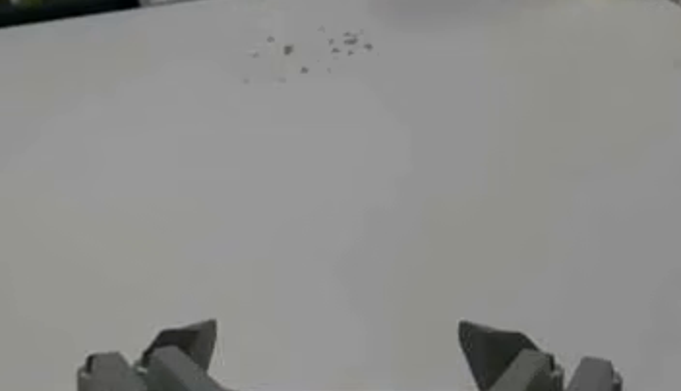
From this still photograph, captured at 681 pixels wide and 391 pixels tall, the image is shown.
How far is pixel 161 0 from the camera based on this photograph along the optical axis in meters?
1.628

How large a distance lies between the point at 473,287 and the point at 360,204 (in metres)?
0.090

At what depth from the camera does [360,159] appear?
0.425m

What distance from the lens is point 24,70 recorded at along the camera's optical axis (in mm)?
570

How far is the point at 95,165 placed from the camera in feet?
1.446

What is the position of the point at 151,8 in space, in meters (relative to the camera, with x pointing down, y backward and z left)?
(-0.197, -0.658, 0.200)

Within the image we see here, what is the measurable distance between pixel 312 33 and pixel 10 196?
0.296m

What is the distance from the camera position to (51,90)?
536 mm

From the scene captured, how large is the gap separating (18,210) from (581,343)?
13.61 inches

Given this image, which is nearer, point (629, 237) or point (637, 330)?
point (637, 330)

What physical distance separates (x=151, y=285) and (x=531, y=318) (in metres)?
0.200

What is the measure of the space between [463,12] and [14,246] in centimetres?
42.7

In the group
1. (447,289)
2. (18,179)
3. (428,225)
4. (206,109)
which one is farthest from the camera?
(206,109)

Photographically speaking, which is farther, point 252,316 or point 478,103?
point 478,103

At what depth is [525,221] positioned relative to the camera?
36.7 centimetres

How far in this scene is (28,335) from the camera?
32.4 cm

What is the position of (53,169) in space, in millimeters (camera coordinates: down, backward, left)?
(-19, -442, 206)

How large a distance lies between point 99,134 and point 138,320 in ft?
0.653

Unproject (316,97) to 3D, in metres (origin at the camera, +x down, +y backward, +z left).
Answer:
(-0.075, -0.491, 0.020)

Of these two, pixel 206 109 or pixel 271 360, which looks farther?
pixel 206 109

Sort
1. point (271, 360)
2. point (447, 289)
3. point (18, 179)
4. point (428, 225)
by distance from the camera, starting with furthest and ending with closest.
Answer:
point (18, 179) > point (428, 225) > point (447, 289) > point (271, 360)

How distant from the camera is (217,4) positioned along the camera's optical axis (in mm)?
653

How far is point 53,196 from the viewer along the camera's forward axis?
41.5 cm
